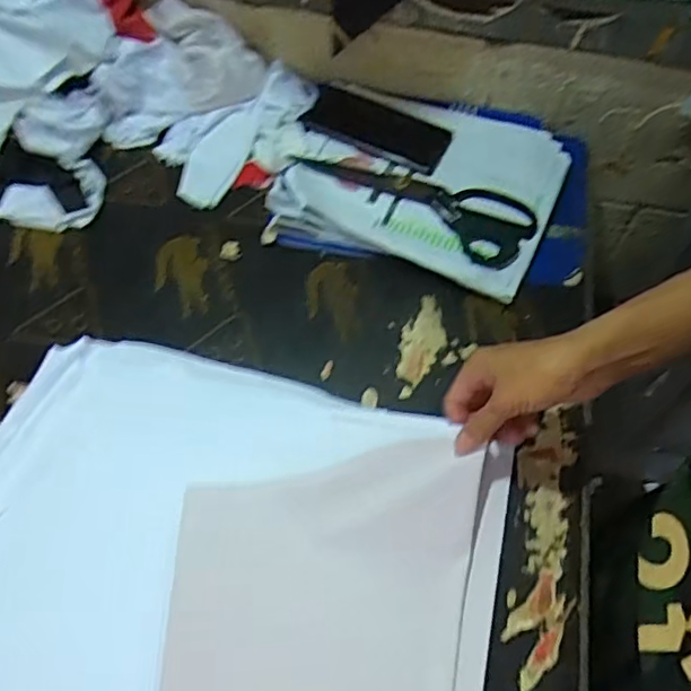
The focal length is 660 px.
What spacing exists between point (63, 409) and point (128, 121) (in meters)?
0.374

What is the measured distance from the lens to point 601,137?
0.817 meters

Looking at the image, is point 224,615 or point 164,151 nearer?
point 224,615

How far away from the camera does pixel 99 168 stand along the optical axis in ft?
2.478

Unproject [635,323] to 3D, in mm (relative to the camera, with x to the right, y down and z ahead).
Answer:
(211, -16, 479)

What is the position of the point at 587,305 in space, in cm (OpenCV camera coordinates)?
(25.8, -4.3, 69.8)

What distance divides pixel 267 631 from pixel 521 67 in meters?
0.658

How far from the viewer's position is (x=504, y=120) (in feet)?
2.591

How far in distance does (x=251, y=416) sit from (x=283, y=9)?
454mm

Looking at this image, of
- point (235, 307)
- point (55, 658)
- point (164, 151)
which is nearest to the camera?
point (55, 658)

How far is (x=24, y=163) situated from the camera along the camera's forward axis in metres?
0.733

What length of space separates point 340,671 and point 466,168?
0.535 meters

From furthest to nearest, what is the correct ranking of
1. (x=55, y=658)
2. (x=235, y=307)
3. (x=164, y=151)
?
(x=164, y=151)
(x=235, y=307)
(x=55, y=658)

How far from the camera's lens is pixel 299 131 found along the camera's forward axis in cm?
76.7

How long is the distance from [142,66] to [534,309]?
0.517 metres

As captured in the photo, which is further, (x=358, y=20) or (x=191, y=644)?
(x=358, y=20)

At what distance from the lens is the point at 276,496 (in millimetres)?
576

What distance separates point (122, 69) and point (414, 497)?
567 millimetres

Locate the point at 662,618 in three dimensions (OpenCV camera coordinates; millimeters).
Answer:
(192, 166, 398)

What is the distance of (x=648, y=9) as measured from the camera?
0.674m

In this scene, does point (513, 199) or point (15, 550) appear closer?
point (15, 550)

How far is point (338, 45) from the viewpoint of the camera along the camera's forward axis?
757mm

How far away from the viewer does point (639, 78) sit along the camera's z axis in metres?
0.733
